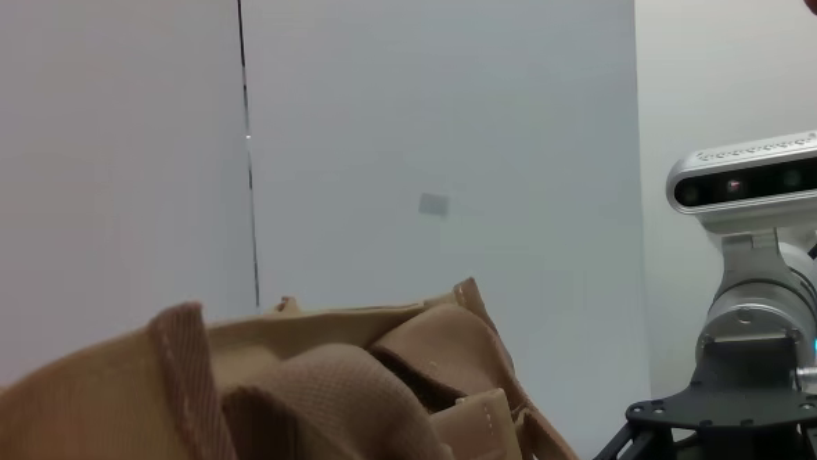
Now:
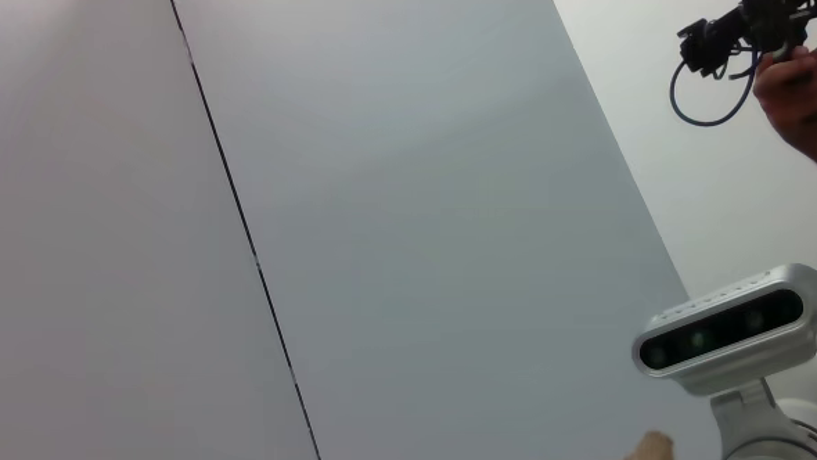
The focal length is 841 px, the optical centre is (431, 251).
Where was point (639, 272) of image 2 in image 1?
[596, 3]
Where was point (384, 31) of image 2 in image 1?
out of view
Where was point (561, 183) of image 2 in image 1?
out of view
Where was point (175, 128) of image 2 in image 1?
out of view
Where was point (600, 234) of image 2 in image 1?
out of view
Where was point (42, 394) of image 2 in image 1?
out of view
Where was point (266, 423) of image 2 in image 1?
[197, 38]
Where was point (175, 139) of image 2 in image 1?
out of view
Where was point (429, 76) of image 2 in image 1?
out of view
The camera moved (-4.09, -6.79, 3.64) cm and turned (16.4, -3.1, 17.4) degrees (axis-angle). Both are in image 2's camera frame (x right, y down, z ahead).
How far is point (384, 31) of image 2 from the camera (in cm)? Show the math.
Match in image 1: out of view, so can't triangulate
Estimated depth ≈ 95.6 cm
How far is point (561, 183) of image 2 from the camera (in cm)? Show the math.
Match in image 1: out of view, so can't triangulate
Estimated depth ≈ 87.4 cm
